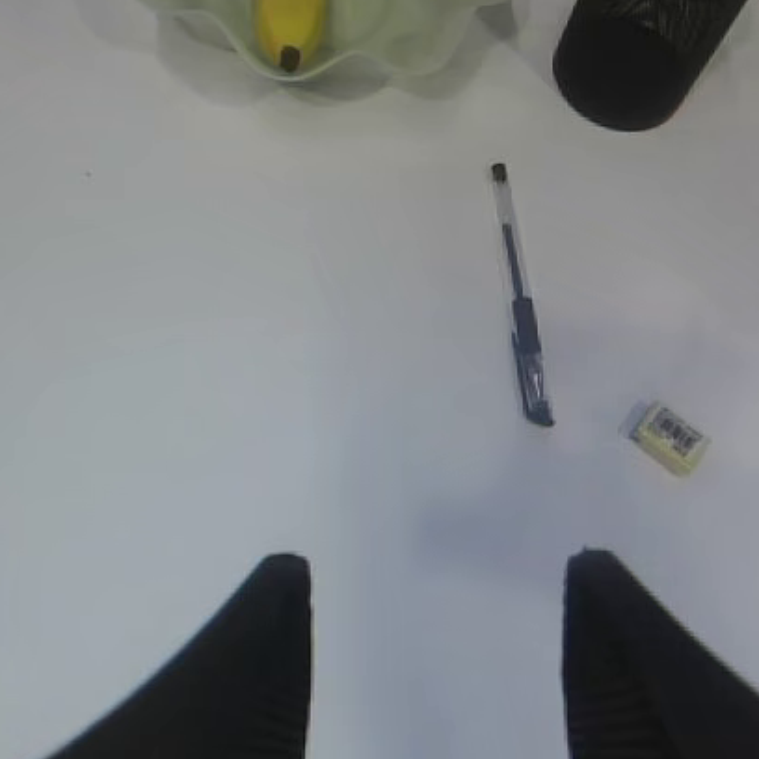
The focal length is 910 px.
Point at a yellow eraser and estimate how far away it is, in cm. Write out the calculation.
Pixel: (665, 434)
Opposite edges: (642, 420), (698, 460)
Size in the image = √((698 − 642)² + (460 − 420)²) = 69 px
True size ≈ 3.2 cm
Distance = focal length × true size ÷ size in the image = 910 × 3.2 ÷ 69 = 42.2 cm
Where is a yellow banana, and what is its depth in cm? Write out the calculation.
Pixel: (279, 2)
Opposite edges: (255, 16), (324, 16)
Size in the image = 324 − 255 = 69 px
True size ≈ 3.3 cm
Distance = focal length × true size ÷ size in the image = 910 × 3.3 ÷ 69 = 43.5 cm
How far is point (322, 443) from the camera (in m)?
0.416
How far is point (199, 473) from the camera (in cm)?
40.1
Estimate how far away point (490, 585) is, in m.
0.404
